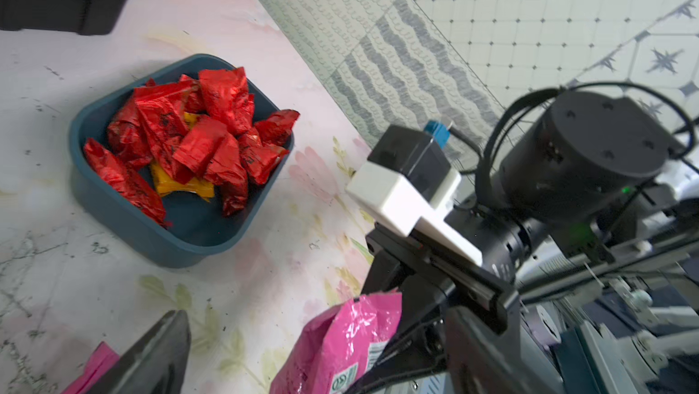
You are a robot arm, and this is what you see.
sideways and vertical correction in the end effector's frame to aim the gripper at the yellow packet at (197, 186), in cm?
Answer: 12.4 cm to the left, 8.4 cm down
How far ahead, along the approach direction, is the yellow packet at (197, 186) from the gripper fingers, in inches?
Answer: 8.1 in
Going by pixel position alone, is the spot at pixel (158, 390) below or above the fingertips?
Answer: below
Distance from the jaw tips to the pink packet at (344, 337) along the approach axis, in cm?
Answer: 2.7 cm
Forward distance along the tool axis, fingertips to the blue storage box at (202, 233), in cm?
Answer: 19.3 cm
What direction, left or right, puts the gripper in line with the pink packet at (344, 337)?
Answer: right
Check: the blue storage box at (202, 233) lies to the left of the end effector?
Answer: yep
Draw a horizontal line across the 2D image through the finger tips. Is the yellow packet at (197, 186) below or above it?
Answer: above
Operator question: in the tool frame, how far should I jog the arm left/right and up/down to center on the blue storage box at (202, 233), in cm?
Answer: 12.1 cm to the left, 13.1 cm down
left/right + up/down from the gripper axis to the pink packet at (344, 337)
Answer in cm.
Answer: 1.3 cm to the right, 4.5 cm down
